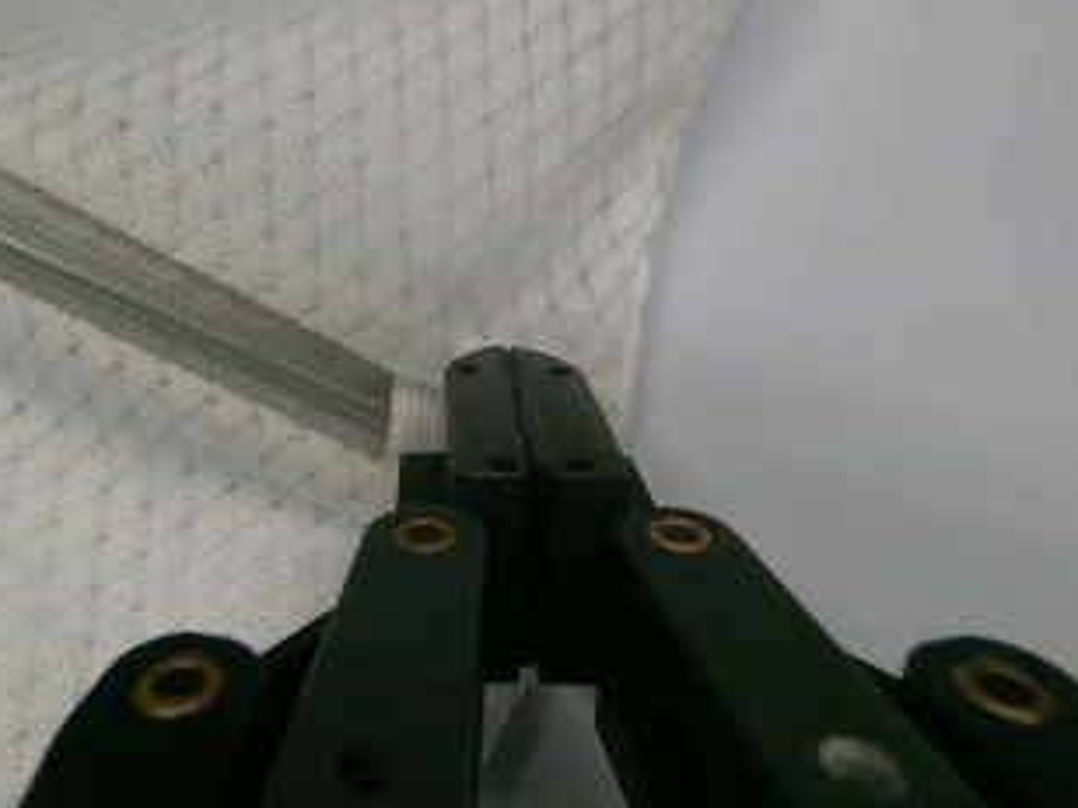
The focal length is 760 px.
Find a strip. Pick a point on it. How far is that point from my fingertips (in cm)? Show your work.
Where the fingertips would meet: at (499, 431), depth: about 11.2 cm
Strip: at (50, 246), depth: about 10.7 cm
Ahead = object depth - fingertip depth = 10.7 - 11.2 = -0.5 cm
Right of the fingertips: about -6.4 cm
Down from the fingertips: about -2.7 cm
Straight-line distance = sqrt(ahead^2 + right^2 + down^2) = sqrt((-0.5)^2 + (-6.4)^2 + (-2.7)^2) = 7.0 cm
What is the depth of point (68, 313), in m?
0.105
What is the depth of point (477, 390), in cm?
8.8
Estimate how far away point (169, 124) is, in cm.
12.0
